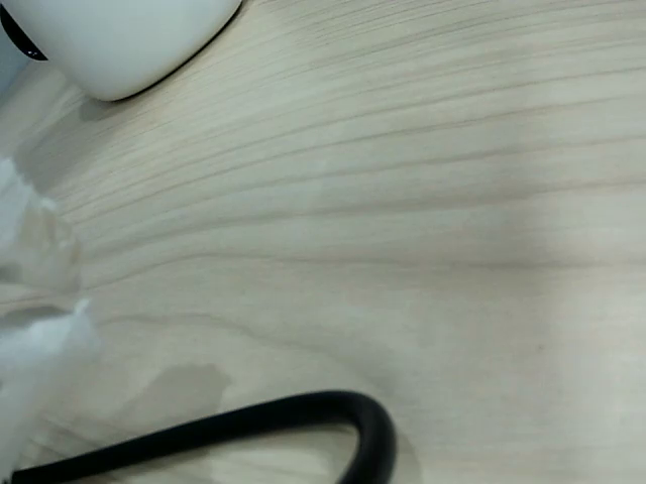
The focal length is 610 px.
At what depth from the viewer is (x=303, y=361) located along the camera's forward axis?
79 mm

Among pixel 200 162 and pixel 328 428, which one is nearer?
pixel 328 428

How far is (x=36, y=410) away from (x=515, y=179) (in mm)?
99

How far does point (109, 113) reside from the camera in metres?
0.189

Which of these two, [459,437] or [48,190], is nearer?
[459,437]

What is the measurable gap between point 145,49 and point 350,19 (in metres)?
0.067

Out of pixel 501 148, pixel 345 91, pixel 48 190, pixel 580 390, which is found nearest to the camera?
pixel 580 390

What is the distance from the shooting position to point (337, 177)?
0.101 meters

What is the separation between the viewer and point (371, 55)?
0.405ft

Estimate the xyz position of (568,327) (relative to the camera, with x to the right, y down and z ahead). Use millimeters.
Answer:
(25, 8, 64)

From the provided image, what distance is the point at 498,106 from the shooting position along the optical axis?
0.093 metres

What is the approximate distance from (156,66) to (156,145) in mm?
40

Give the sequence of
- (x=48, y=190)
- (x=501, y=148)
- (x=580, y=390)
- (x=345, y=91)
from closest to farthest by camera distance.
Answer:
(x=580, y=390) → (x=501, y=148) → (x=345, y=91) → (x=48, y=190)

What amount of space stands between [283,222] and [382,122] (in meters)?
0.025

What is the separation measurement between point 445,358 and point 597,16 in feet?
0.240

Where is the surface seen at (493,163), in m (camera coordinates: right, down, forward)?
(0.021, -0.014, 0.086)

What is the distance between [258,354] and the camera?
8.4 centimetres

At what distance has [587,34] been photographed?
0.094 m

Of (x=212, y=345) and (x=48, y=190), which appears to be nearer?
(x=212, y=345)

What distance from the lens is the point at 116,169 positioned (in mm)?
153

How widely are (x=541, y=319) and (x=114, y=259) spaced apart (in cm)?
9.2

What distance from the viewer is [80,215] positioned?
147 mm

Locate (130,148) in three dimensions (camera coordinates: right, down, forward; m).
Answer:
(-0.062, -0.030, 0.157)
